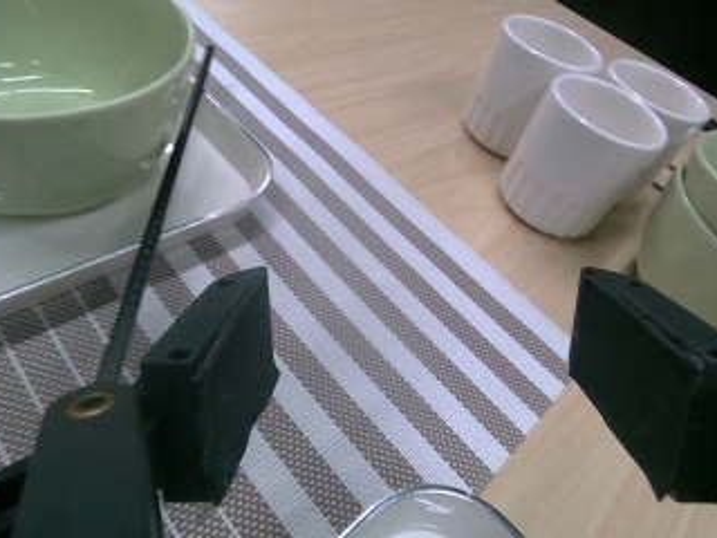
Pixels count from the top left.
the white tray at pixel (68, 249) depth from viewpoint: 19.2 centimeters
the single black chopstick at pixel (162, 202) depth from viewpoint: 19.0 centimeters
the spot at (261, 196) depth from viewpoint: 23.7 centimeters
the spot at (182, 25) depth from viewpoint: 19.2 centimeters
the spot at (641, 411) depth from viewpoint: 7.8 centimeters
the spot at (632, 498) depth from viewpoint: 18.1 centimeters
